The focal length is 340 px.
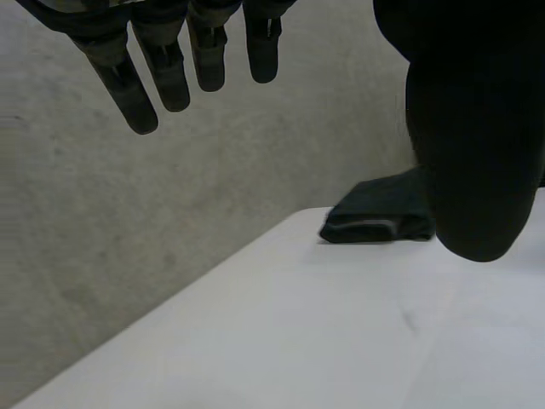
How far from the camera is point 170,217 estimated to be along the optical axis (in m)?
0.738

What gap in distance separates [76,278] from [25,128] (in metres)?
0.274

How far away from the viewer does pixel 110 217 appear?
650mm

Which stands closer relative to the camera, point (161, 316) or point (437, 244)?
point (437, 244)

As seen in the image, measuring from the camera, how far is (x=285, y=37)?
1032 millimetres

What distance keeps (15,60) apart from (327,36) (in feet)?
3.142

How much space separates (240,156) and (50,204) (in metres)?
0.448

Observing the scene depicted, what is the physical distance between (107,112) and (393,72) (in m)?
1.333

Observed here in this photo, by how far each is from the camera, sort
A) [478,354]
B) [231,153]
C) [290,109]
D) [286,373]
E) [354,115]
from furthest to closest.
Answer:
[354,115], [290,109], [231,153], [286,373], [478,354]

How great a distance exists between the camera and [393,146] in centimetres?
150.3

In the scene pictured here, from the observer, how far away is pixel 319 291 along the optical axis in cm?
52.7

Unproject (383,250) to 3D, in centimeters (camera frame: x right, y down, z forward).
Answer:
(19.3, 7.5, 58.4)

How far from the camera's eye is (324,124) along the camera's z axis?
1.146 m

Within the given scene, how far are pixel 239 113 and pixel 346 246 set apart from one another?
0.466 metres

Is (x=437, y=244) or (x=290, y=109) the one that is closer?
(x=437, y=244)

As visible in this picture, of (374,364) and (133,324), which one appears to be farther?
(133,324)

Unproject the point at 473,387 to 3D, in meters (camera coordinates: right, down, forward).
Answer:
(0.176, 0.158, 0.291)

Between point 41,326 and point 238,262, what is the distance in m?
0.386

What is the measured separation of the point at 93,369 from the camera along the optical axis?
54.6 cm

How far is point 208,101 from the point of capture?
82.4 cm

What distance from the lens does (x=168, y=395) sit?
41.5 cm

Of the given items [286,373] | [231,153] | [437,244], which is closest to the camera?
[286,373]

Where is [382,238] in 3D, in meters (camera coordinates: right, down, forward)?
(0.199, 0.056, 0.608)
